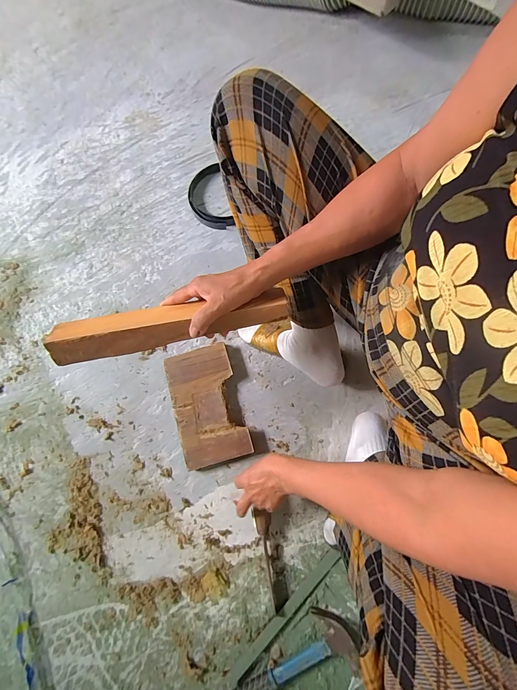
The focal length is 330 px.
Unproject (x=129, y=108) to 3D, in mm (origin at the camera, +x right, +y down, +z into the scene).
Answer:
(-321, -588, 809)

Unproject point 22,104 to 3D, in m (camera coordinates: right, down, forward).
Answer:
(-0.585, -0.596, 0.807)

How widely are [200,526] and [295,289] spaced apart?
1.433ft

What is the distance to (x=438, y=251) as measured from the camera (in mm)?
241

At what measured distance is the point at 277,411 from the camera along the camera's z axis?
62.1 centimetres

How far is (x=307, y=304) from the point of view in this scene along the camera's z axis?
0.497 metres

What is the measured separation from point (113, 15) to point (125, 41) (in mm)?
89

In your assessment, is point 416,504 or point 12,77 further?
point 12,77

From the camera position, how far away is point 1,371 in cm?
64.9

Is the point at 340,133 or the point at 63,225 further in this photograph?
the point at 63,225

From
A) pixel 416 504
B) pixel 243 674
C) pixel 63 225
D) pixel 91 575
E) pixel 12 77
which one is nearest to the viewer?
pixel 416 504

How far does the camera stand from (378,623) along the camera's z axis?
29.4 cm

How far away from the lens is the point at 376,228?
371mm

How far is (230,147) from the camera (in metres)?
0.410

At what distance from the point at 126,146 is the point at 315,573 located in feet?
3.225

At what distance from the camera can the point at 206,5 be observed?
2.923 feet

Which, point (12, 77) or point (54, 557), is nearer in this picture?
point (54, 557)

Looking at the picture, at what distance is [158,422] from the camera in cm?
62.1

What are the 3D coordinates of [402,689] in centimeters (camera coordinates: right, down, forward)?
(10.6, 25.3, 23.9)

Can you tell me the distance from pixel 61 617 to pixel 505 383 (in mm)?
714

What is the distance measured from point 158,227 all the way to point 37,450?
0.514 m

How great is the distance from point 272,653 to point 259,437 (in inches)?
12.89

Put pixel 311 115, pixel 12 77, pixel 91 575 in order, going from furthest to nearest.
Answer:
1. pixel 12 77
2. pixel 91 575
3. pixel 311 115
